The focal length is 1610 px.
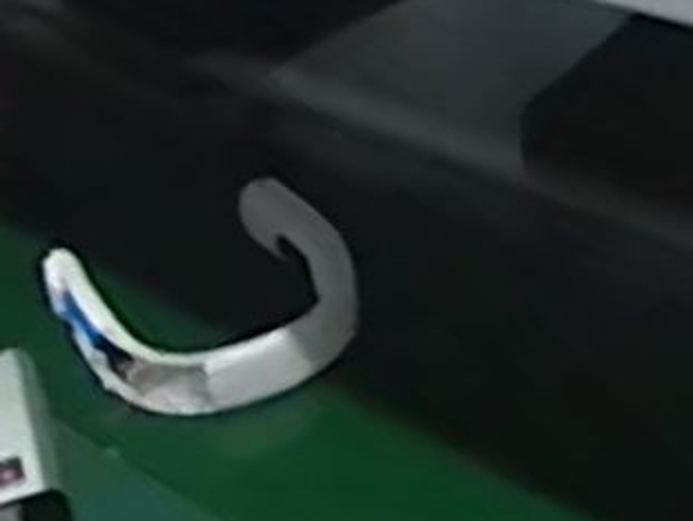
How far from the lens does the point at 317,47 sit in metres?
1.661

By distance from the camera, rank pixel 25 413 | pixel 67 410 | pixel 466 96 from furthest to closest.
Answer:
pixel 466 96, pixel 67 410, pixel 25 413

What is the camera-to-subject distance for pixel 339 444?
1.084 metres

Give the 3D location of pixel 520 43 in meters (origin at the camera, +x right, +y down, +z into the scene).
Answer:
(0.179, -0.224, 1.644)

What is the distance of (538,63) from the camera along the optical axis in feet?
5.382

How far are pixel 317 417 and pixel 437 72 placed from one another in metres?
0.667

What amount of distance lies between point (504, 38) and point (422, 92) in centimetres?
10.3

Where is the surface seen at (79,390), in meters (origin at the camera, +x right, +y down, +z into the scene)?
(-0.174, 0.085, 1.056)

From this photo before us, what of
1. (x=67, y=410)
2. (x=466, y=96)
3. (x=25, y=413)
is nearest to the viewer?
(x=25, y=413)

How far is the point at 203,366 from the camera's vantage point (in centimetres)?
105.7

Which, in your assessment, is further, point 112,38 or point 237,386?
point 112,38

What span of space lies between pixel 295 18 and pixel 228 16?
0.070 metres

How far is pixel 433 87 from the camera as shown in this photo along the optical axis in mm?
1676

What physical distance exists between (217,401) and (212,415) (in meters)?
0.010

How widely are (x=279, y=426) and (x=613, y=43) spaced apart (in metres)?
0.457

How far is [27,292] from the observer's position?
113.0 centimetres

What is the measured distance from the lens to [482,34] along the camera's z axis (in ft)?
5.443

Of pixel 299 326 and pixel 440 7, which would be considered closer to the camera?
pixel 299 326

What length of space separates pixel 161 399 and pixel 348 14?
729mm

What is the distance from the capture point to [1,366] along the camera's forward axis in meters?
0.856

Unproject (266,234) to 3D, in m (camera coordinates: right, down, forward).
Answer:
(-0.059, -0.019, 1.191)

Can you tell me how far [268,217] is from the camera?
118.3cm

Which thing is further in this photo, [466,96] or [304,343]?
[466,96]
